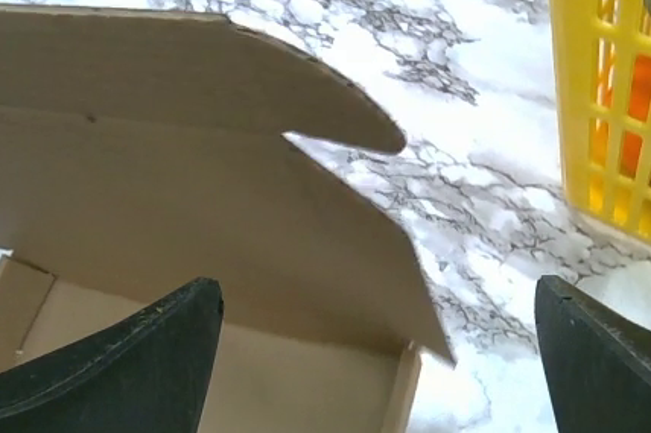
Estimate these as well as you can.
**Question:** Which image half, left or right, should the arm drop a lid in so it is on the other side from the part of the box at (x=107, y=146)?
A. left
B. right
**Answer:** B.

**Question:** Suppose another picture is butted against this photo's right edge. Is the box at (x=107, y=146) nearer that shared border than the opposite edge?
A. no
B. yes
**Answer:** A.

